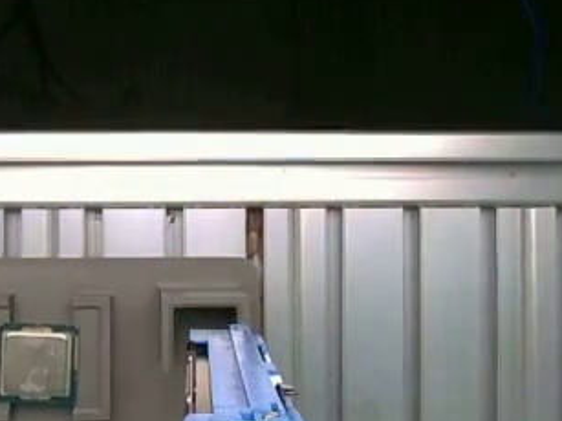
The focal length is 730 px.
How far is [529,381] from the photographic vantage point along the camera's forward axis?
0.387 meters

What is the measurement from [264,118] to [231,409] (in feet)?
3.459

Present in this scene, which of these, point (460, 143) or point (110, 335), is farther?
point (460, 143)

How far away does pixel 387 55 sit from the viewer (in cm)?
123.7

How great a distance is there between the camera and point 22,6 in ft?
3.738

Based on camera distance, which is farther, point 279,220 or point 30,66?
point 30,66

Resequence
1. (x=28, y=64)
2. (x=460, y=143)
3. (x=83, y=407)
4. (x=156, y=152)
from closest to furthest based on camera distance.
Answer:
(x=83, y=407)
(x=156, y=152)
(x=460, y=143)
(x=28, y=64)

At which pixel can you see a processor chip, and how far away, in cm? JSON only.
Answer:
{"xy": [39, 367], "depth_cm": 32.5}

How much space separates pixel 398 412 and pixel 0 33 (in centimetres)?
99.7

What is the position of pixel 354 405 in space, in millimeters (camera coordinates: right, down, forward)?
(36, 98, 371)

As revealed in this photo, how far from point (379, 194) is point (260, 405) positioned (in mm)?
219

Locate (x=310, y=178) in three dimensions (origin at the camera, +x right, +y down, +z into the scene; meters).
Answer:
(0.014, -0.016, 0.368)

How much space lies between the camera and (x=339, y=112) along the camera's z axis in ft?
4.015

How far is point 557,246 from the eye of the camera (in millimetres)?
389

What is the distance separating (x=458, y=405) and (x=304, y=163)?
0.146 meters

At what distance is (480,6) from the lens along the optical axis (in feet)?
4.146

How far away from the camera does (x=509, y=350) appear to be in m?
0.385

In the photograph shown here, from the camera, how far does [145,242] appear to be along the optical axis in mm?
353
